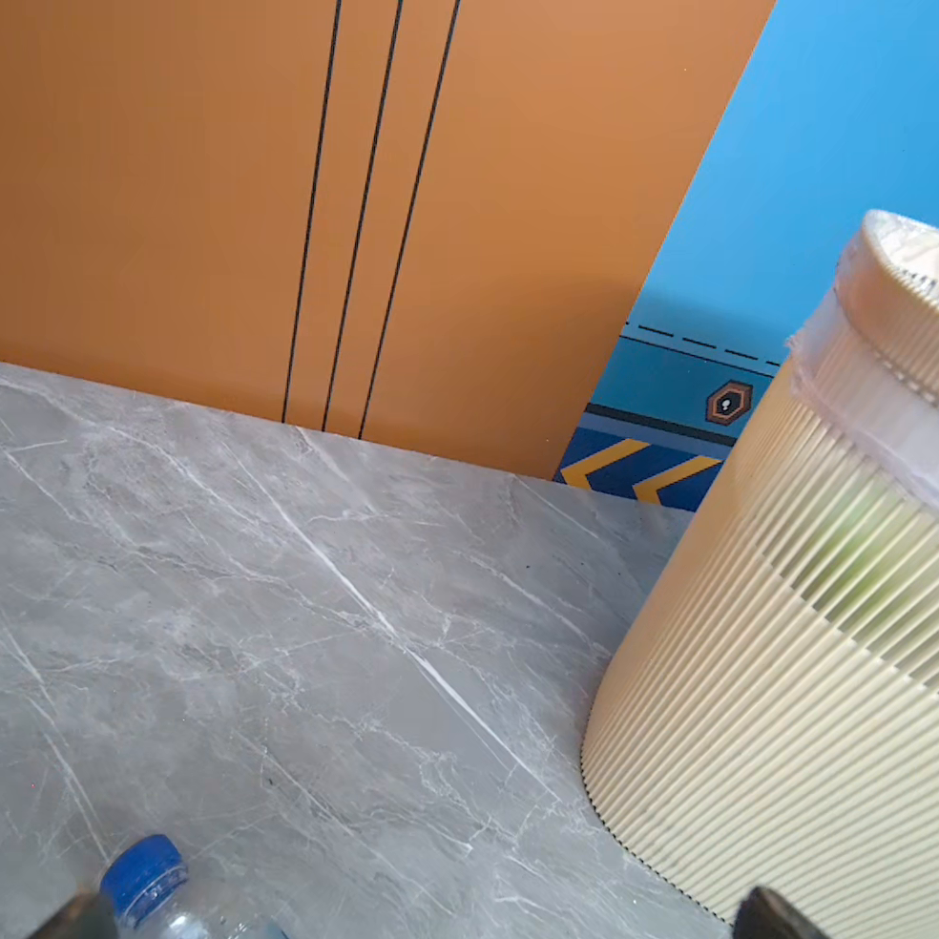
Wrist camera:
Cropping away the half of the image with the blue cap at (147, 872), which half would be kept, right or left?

right

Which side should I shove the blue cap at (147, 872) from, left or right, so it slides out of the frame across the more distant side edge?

left

